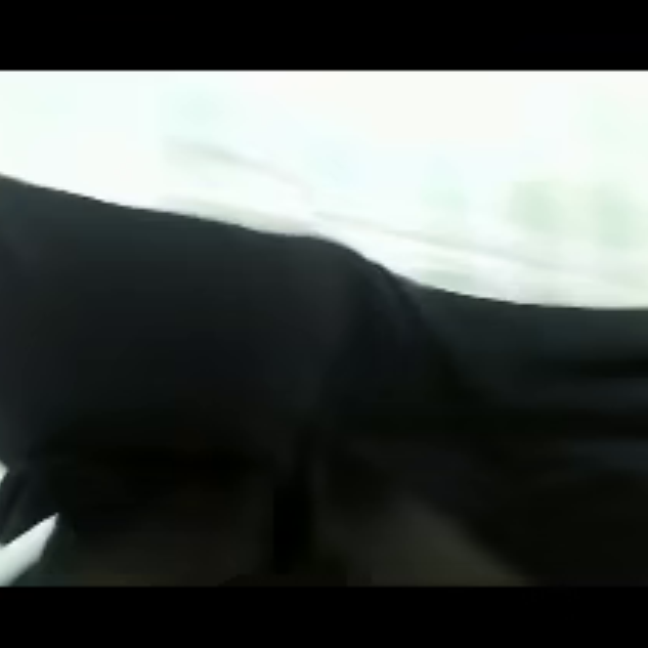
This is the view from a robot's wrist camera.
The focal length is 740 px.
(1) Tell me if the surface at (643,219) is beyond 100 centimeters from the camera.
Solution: no
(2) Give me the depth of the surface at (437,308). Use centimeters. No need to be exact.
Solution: 42 centimeters
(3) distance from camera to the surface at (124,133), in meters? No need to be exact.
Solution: 0.34 meters
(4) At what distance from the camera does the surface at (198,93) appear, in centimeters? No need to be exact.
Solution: 37 centimeters
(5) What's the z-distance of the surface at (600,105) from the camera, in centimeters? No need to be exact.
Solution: 53 centimeters
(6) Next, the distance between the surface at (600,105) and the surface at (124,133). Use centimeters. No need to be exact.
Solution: 35 centimeters
